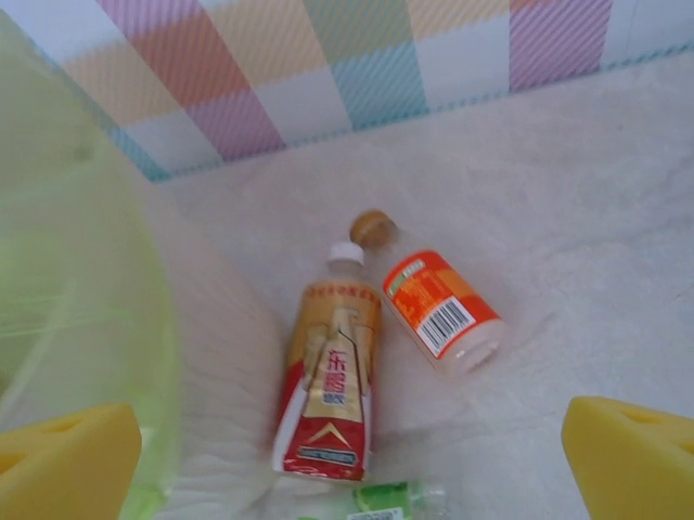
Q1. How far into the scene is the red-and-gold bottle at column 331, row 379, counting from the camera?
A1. 29.2 cm

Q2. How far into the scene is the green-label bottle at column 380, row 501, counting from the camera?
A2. 25.4 cm

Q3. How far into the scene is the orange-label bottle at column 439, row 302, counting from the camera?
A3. 29.4 cm

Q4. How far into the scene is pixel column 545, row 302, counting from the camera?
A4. 33.2 cm

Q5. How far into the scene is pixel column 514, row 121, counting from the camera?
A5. 42.2 cm

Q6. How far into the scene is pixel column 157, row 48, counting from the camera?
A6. 41.7 cm

